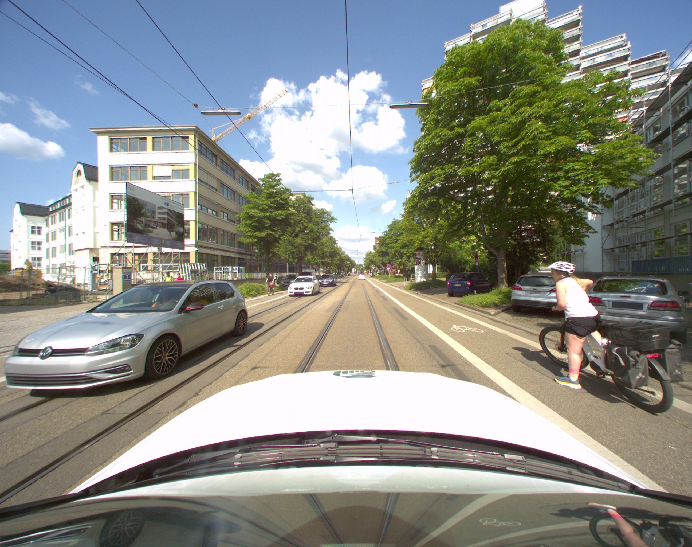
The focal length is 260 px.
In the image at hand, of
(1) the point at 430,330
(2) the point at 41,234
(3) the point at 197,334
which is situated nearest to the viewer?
(3) the point at 197,334

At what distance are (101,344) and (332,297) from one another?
1324cm

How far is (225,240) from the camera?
43.7 m

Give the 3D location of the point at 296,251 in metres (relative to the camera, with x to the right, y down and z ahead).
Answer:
(-7.23, -2.68, 34.24)

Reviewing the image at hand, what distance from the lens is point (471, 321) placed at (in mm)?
8308

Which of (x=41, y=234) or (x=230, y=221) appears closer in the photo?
(x=230, y=221)

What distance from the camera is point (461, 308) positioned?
11.1 m

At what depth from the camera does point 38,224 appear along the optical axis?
6671cm

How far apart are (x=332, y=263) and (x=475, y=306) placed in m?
70.0

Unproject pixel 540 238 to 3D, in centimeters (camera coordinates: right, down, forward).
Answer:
(1282, -225, 1747)

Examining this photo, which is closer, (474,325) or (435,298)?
(474,325)

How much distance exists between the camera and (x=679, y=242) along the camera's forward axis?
614 inches

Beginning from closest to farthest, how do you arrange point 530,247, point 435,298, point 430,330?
point 430,330
point 435,298
point 530,247

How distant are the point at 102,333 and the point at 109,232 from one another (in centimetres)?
4328

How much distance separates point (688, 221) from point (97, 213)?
67987mm

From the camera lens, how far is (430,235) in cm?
2402

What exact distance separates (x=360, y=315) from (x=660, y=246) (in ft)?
73.4

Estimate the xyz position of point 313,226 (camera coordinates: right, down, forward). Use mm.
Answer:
(-5136, -6020, 35048)

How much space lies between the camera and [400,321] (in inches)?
314

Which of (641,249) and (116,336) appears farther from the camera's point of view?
(641,249)

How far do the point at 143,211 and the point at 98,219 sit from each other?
2832 cm

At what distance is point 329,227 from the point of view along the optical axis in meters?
36.6

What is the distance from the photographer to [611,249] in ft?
73.8
